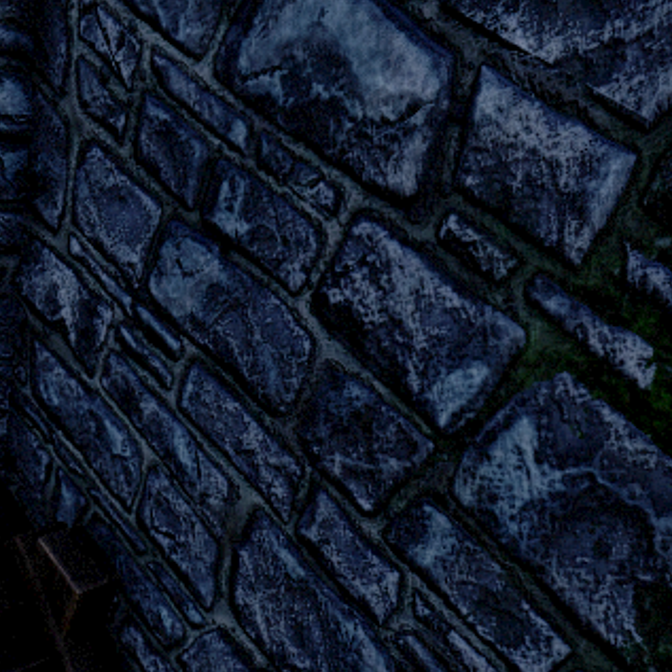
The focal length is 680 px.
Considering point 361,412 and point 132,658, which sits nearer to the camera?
point 361,412

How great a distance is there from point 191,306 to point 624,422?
1644 millimetres

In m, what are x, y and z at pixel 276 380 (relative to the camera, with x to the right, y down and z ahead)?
(-0.20, 0.17, 2.36)

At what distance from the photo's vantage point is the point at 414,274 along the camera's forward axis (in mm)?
1941

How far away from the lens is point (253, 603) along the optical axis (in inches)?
102

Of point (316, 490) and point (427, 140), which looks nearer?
point (427, 140)

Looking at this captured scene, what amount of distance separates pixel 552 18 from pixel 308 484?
150 centimetres

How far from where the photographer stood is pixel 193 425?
2707 millimetres

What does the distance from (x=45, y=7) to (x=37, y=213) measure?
80 centimetres

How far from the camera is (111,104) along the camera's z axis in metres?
2.81

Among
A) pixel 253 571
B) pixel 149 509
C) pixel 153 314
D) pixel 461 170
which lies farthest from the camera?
pixel 149 509

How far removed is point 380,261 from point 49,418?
223 centimetres

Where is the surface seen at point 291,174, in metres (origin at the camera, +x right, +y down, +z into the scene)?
(-0.13, -0.47, 2.22)

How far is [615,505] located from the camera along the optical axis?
5.19ft

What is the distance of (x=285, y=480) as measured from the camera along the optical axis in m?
2.39

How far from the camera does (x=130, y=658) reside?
10.8 feet

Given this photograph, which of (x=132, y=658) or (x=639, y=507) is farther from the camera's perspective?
(x=132, y=658)

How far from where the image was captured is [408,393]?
6.52 feet

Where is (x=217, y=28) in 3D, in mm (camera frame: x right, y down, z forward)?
(-357, -928, 2377)

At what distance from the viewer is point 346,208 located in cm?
209

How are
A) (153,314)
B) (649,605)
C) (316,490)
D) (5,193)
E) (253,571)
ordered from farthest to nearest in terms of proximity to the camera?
(5,193), (153,314), (253,571), (316,490), (649,605)

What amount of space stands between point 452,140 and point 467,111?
0.25ft

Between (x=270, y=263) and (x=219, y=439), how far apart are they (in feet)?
2.38
